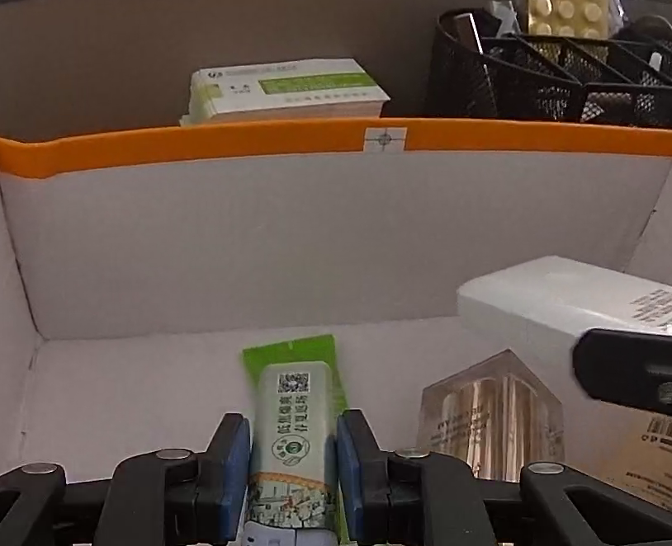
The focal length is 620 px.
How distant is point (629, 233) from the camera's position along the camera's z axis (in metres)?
0.271

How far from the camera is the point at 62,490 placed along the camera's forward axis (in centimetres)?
8.5

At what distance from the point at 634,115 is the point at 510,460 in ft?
0.711

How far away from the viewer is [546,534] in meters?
0.078

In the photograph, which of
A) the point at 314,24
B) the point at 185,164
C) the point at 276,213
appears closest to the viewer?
the point at 185,164

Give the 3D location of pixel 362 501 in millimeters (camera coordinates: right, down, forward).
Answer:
(5, 38, 97)

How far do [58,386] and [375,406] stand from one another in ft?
0.432

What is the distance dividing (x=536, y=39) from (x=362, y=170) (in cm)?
18.1

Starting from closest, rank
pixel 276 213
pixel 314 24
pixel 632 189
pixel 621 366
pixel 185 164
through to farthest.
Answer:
pixel 621 366 < pixel 185 164 < pixel 276 213 < pixel 632 189 < pixel 314 24

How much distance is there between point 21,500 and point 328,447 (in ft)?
0.212

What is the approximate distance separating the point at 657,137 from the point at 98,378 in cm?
25.9

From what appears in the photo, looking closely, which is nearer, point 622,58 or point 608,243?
point 608,243

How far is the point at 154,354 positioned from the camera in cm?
25.4

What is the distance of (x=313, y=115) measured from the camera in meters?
0.301

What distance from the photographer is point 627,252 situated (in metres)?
0.280

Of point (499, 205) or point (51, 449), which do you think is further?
point (499, 205)

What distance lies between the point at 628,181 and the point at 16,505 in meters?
0.256

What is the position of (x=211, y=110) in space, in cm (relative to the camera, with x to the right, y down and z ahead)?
(-6.0, -8.0, 29.0)

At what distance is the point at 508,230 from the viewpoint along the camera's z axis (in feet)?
0.831

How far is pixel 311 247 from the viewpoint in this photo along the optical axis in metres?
0.240

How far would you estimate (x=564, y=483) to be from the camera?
8.8cm

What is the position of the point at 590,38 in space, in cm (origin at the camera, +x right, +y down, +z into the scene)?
(16.8, -15.3, 35.9)
